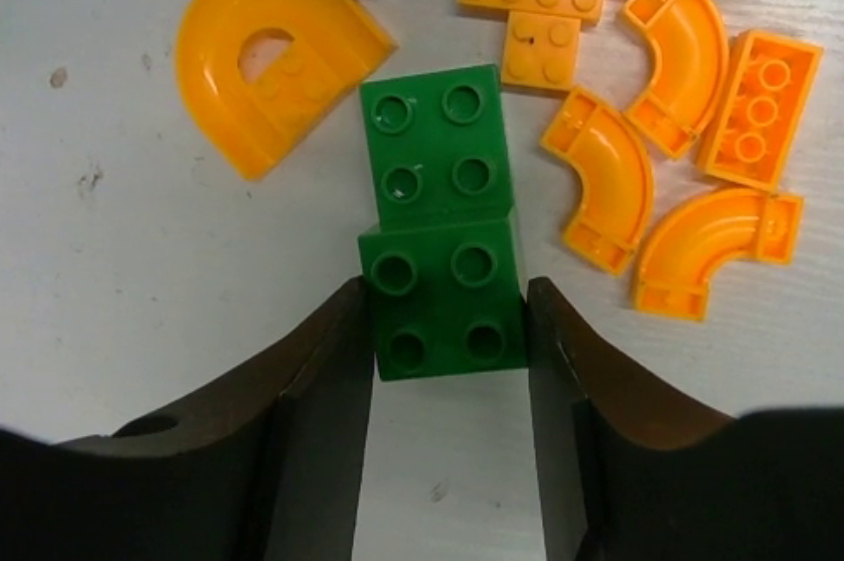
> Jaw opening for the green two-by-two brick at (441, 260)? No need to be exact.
roughly 30 millimetres
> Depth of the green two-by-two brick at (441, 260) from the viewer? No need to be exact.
Around 138 millimetres.
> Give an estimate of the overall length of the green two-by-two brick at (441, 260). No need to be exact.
About 64 millimetres, I think.
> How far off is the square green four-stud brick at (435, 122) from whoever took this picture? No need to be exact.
151 millimetres or so.
